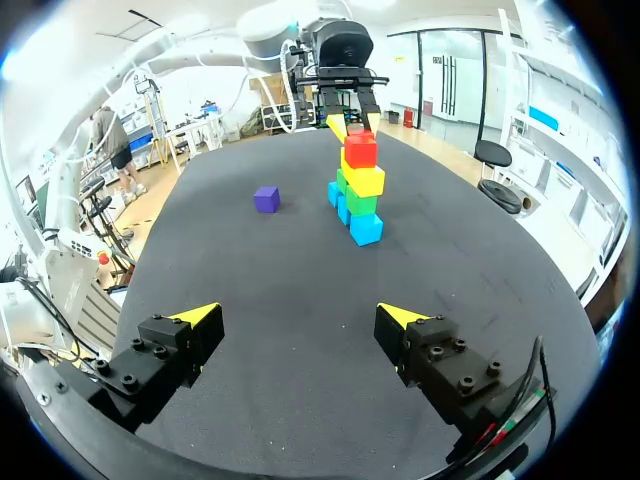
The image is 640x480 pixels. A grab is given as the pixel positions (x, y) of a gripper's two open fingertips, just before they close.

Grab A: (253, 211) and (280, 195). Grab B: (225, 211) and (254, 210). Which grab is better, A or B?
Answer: A

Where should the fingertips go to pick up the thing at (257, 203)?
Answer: [[250, 205], [286, 199]]

